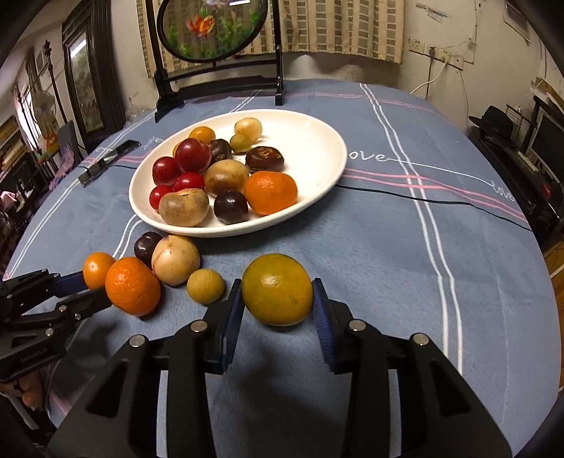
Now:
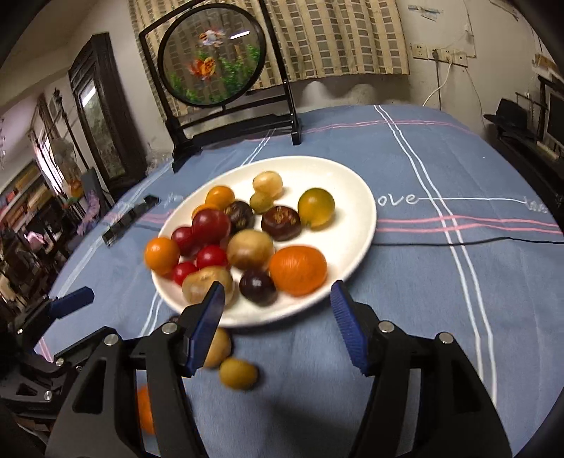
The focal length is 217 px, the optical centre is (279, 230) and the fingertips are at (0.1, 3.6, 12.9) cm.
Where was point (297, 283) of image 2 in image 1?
[270, 199]
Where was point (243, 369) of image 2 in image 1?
[211, 277]
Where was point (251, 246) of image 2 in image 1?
[229, 170]
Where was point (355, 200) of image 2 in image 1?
[328, 147]
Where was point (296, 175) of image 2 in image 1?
[275, 124]
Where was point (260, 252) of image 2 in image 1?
[237, 176]
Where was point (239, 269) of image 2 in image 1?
[214, 194]
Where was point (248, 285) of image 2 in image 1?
[223, 203]
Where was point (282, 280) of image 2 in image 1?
[256, 196]
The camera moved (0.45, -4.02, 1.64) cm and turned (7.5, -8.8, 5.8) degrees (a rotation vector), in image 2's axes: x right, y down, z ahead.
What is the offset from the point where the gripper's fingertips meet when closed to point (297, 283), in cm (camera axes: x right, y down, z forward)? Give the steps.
In image 1: (270, 199)
Lens distortion: small
Corrected for the turn = (270, 199) rotated by (-7.5, 8.8, -5.8) degrees = (302, 227)
Disparity in y = 227 - 283 = -56 px
Pixels from centre = 227 - 230 = -3 px
Depth = (focal length × move down - pixels from centre × move ahead) / disparity = (217 × (-4.02) - (-3) × 1.64) / (-56) = (-872.34 - (-4.92)) / (-56) = -867.42 / (-56) = 15.5 cm
Right of the camera = (x - centre x) × depth / focal length = (297 - 279) × 15.5 / 217 = 1.3 cm
Down from the camera = (y - centre y) × depth / focal length = (283 - 230) × 15.5 / 217 = 3.8 cm
From the fingertips = (right, down, depth) - fingertips = (1.3, 3.8, 15.5) - (0.1, 3.6, 12.9) = (1.2, 0.2, 2.6) cm
Between the fingers? no
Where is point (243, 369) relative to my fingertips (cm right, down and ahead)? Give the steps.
In image 1: (211, 277)
Lens distortion: too large to triangulate
Estimated depth ≈ 12.4 cm
Right of the camera ≈ -2.5 cm
Down from the camera ≈ 9.5 cm
From the fingertips = (right, down, depth) - fingertips = (-2.5, 9.5, 12.4) - (0.1, 3.6, 12.9) = (-2.6, 5.9, -0.5) cm
Between the fingers? no
